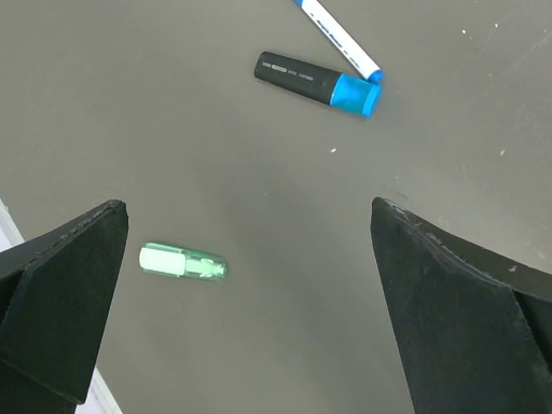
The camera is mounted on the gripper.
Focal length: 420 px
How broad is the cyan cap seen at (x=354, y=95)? ~3.3 centimeters.
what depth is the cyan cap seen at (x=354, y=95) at ~32.1 centimeters.
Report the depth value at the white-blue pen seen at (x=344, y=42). ~33.7 centimeters.
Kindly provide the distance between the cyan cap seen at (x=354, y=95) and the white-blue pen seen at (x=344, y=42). ~4.7 centimeters.
